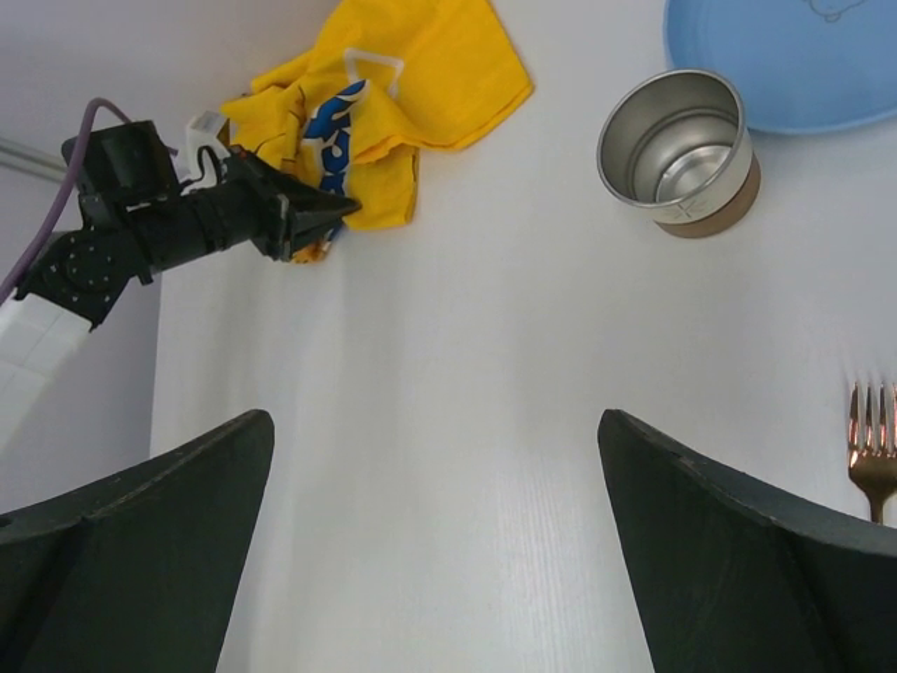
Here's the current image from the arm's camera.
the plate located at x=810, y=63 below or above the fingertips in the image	above
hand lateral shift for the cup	15.5 cm to the right
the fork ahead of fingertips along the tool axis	5.5 cm
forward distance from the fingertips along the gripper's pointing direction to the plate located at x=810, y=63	25.2 cm
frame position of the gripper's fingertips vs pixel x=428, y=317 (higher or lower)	lower
